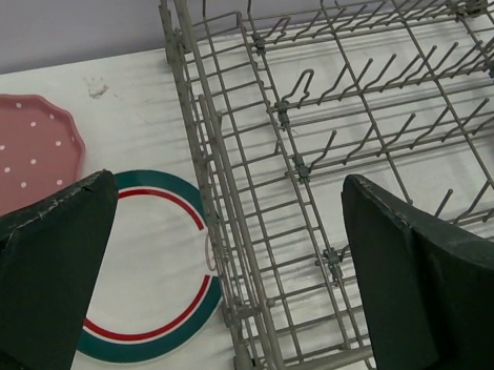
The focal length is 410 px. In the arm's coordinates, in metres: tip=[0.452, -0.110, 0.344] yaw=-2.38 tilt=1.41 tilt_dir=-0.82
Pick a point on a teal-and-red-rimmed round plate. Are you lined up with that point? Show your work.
Teal-and-red-rimmed round plate: at (158, 293)
Going straight down, the gripper lands at: (214, 306)
Gap right in the image ≈ -0.059 m
Gap up in the image ≈ 0.012 m
Image right, in the arm's axes = (cos(yaw), sin(yaw)) = (cos(-2.38), sin(-2.38)) = (-0.724, -0.690)
Image up, in the arm's axes = (-sin(yaw), cos(yaw)) = (0.690, -0.724)
Move = gap right * image right + gap up * image up = -0.059 * (-0.724, -0.690) + 0.012 * (0.690, -0.724) = (0.051, 0.032) m
New position = tip + move = (0.452, -0.110) + (0.051, 0.032) = (0.503, -0.078) m
Length of the move = sqrt(0.051^2 + 0.032^2) = 0.060 m
Lined up (within 0.02 m)? 0.060 >= 0.02, so no
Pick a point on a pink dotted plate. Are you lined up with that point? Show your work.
Pink dotted plate: at (5, 151)
Going straight down, the gripper lands at: (214, 306)
Gap right in the image ≈ -0.256 m
Gap up in the image ≈ 0.166 m
Image right, in the arm's axes = (cos(yaw), sin(yaw)) = (cos(-2.38), sin(-2.38)) = (-0.724, -0.690)
Image up, in the arm's axes = (-sin(yaw), cos(yaw)) = (0.690, -0.724)
Move = gap right * image right + gap up * image up = -0.256 * (-0.724, -0.690) + 0.166 * (0.690, -0.724) = (0.300, 0.056) m
New position = tip + move = (0.452, -0.110) + (0.300, 0.056) = (0.752, -0.054) m
Length of the move = sqrt(0.300^2 + 0.056^2) = 0.305 m
Lined up (within 0.02 m)? 0.305 >= 0.02, so no
